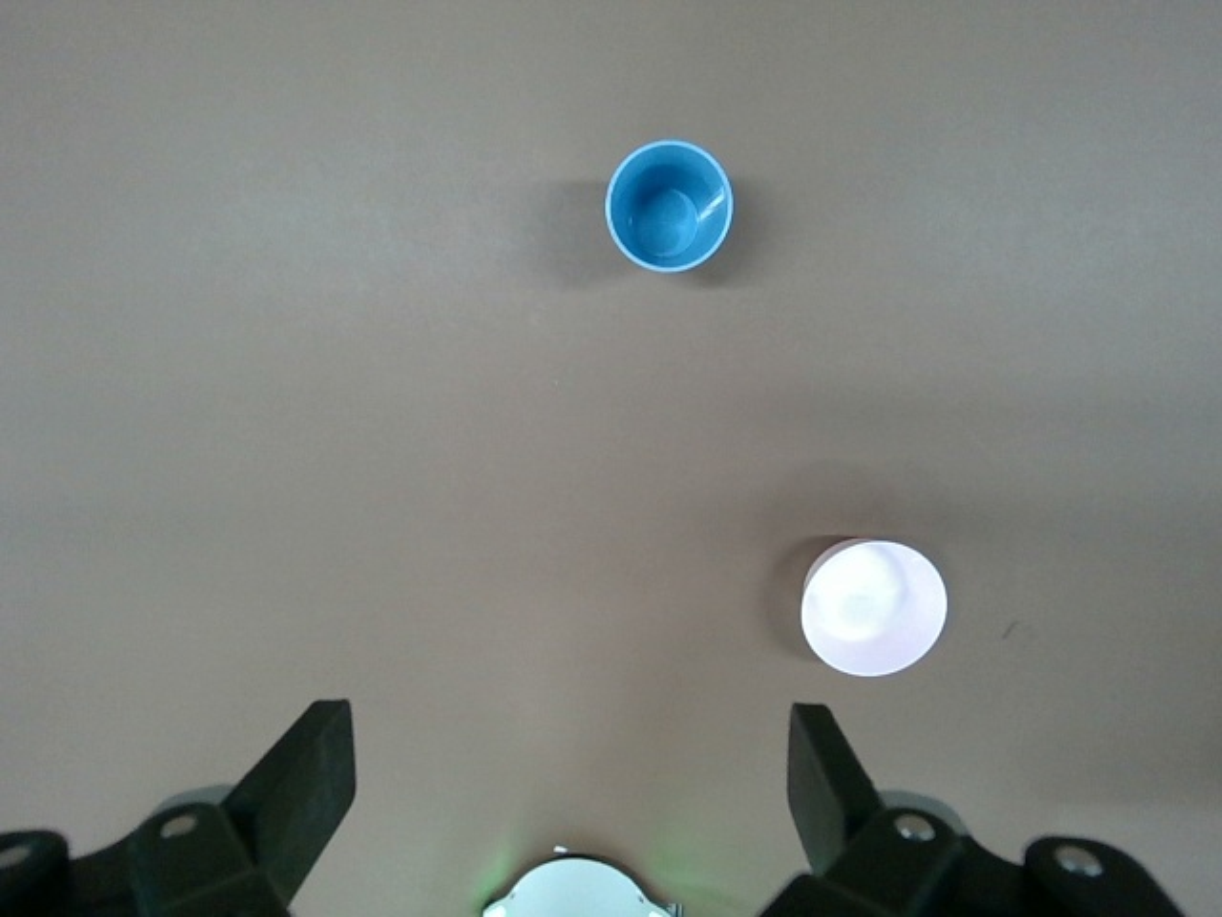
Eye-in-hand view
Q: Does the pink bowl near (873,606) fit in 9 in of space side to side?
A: Yep
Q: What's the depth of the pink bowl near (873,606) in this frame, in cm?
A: Maybe 63.7 cm.
